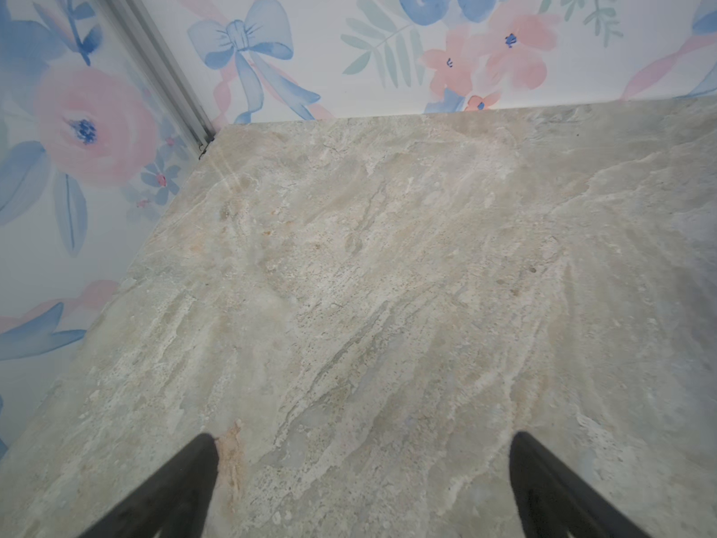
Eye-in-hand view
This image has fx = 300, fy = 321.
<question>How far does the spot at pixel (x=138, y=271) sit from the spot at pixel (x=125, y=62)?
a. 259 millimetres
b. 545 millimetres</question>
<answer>a</answer>
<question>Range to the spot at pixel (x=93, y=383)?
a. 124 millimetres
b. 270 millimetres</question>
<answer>b</answer>
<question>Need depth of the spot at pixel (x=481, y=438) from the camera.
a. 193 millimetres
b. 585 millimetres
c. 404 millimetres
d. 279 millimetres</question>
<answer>a</answer>
